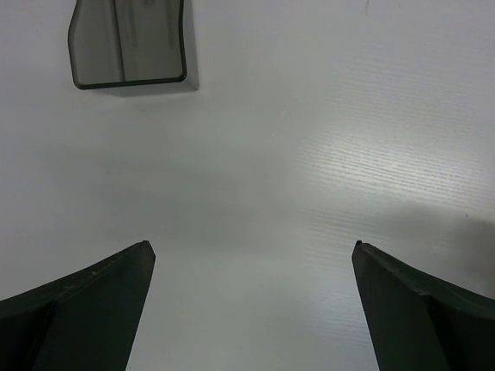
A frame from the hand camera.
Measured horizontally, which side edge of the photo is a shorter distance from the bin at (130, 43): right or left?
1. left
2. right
1. left
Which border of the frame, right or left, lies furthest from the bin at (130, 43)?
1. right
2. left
1. right
